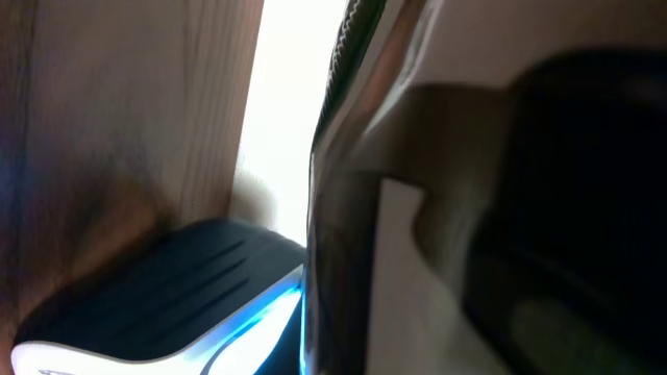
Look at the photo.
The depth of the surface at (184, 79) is 6.4in.
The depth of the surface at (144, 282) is 5.9in.
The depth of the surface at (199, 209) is 8.9in.
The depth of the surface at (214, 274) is 6.3in.
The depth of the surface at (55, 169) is 4.6in.
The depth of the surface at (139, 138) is 5.9in.
